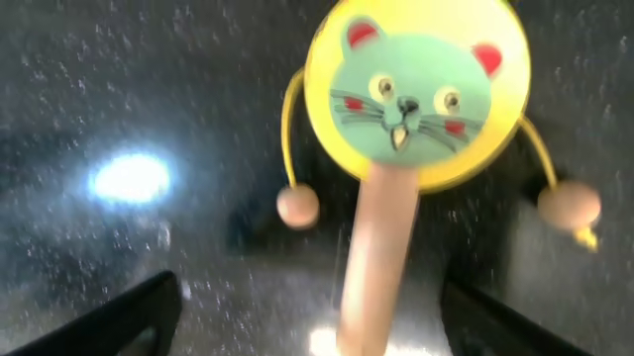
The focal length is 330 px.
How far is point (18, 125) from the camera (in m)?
0.108
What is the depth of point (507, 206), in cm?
8.6
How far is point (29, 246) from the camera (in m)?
0.124
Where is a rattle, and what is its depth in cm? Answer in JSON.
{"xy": [414, 74], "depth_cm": 6.7}
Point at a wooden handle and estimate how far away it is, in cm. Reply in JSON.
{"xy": [388, 193], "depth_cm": 7.4}
